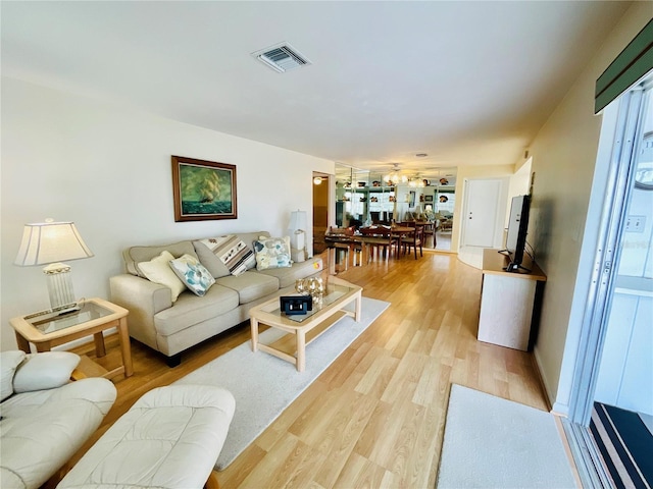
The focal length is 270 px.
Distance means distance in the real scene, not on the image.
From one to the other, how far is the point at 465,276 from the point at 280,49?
4.71m

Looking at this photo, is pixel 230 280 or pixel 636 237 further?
pixel 230 280

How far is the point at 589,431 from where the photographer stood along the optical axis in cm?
164

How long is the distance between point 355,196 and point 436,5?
804cm

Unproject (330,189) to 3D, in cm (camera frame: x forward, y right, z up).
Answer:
(662, 9, 136)

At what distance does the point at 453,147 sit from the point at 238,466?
15.9 feet

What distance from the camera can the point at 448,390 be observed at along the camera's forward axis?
6.52ft

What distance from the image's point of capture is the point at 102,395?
1.33m

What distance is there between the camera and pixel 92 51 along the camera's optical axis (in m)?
1.70

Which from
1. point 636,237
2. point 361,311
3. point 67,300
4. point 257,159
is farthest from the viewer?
point 257,159

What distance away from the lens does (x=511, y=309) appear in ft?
8.39

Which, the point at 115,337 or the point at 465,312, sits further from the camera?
the point at 465,312

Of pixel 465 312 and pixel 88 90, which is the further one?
pixel 465 312

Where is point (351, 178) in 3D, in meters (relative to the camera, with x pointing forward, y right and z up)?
(7.97, 0.75, 1.97)

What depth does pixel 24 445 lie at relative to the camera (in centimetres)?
102

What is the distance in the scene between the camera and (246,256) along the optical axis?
3498 mm

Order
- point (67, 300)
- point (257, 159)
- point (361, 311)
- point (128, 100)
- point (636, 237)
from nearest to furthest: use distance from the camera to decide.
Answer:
point (636, 237)
point (67, 300)
point (128, 100)
point (361, 311)
point (257, 159)

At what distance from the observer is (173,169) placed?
314 cm

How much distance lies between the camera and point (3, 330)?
85.2 inches

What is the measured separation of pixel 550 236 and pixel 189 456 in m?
3.03

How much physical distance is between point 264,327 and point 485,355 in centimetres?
222

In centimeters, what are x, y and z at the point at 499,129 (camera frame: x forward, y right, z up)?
(340, 221, 147)

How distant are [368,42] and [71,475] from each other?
7.95ft
